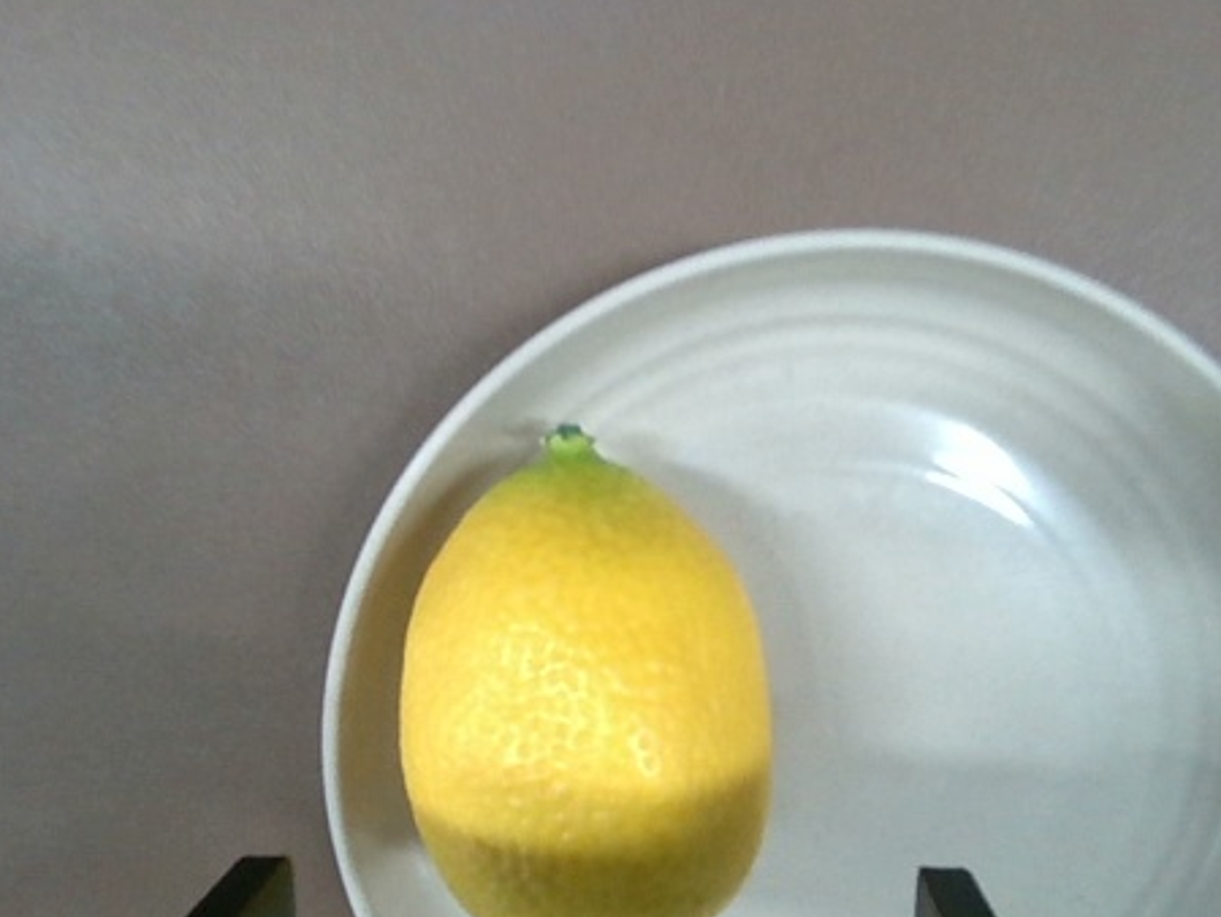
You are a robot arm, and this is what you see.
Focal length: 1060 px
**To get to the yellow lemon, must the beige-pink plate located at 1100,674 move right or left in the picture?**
Left.

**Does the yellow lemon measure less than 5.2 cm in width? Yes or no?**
No.

